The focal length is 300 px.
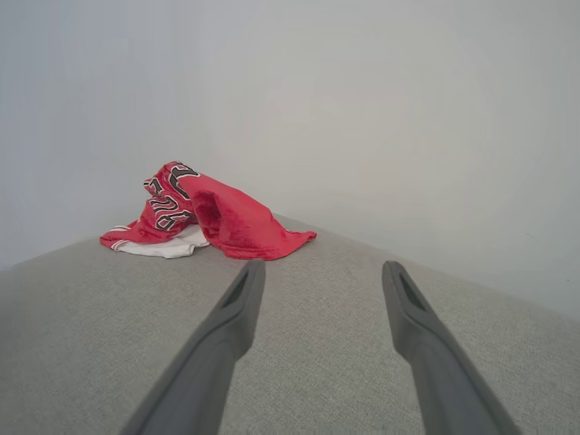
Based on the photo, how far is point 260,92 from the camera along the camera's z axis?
28.09 inches

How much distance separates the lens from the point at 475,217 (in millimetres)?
516

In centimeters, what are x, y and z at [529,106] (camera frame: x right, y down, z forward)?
(36.6, -17.1, 41.3)

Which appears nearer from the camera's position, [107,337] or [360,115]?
[107,337]

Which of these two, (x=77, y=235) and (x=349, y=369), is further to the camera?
(x=77, y=235)

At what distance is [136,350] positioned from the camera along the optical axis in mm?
278

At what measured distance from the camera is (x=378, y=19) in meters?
0.51

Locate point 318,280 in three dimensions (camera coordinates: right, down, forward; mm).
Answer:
(34, 77, 361)

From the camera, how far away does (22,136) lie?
2.662 ft

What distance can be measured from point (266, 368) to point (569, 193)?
512mm

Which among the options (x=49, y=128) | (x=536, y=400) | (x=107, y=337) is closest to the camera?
(x=536, y=400)

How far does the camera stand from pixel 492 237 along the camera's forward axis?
509mm

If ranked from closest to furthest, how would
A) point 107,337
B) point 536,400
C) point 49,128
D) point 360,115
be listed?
1. point 536,400
2. point 107,337
3. point 360,115
4. point 49,128

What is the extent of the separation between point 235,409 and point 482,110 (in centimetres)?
53.1

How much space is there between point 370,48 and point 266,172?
1.242 ft

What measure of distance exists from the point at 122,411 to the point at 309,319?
16.7cm

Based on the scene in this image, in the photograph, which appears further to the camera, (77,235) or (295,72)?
(77,235)

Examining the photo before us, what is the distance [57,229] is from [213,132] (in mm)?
561

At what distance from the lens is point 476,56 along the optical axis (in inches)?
17.25

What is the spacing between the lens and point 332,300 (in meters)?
0.33

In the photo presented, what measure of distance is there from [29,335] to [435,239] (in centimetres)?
61.8

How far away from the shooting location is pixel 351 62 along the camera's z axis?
563mm

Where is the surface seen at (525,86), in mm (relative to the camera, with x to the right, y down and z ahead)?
(357, -200, 409)
